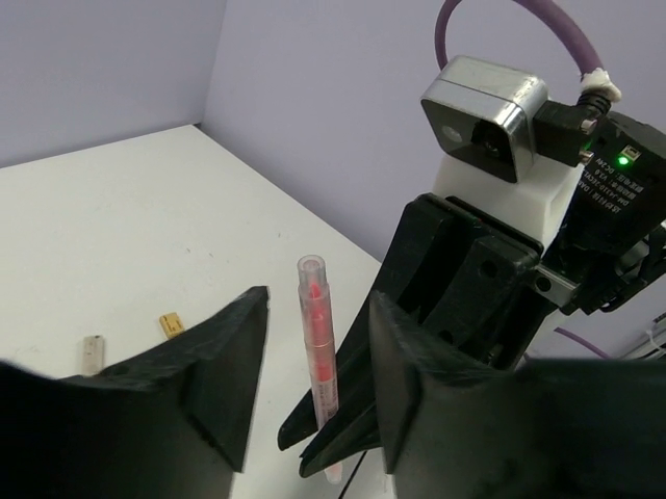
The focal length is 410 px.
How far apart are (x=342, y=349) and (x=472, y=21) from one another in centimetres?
62.5

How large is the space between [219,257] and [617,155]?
1.934 feet

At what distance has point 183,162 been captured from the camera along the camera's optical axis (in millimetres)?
824

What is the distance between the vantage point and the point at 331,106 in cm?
79.6

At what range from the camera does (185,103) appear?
88.9 centimetres

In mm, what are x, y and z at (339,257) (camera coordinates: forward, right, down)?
(803, 13, 8)

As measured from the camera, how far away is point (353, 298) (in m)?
0.735

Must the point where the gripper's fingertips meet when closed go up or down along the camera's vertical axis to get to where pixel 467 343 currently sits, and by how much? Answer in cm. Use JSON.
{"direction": "down", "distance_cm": 2.0}

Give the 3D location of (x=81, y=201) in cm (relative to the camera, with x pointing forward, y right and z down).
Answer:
(64.8, -40.2, -8.4)

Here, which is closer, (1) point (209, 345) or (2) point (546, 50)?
(1) point (209, 345)

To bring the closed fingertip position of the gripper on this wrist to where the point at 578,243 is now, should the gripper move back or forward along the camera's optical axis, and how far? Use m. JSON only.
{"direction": "forward", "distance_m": 0.065}

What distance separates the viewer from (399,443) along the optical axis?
73 mm

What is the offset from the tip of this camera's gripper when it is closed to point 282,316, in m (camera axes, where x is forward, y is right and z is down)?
(0.495, -0.073, 0.083)

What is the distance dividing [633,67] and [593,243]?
49.9 cm

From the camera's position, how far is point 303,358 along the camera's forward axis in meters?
0.604

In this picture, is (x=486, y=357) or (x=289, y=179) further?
(x=289, y=179)

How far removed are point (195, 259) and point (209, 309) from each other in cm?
10.0

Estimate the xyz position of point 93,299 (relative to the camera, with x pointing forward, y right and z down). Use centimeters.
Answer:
(53.7, -31.8, 6.2)

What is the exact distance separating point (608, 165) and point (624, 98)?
0.496 m

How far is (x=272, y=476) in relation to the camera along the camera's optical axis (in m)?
0.470

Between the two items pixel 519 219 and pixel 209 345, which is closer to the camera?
pixel 209 345

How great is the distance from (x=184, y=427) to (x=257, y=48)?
88.7cm

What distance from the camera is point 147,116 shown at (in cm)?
82.1

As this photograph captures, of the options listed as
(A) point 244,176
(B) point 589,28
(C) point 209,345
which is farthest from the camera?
(A) point 244,176

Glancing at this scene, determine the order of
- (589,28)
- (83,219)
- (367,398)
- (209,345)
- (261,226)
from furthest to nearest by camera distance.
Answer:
(261,226) → (83,219) → (589,28) → (367,398) → (209,345)

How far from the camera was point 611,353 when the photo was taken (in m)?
0.737

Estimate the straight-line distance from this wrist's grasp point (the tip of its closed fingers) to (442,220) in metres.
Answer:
0.065
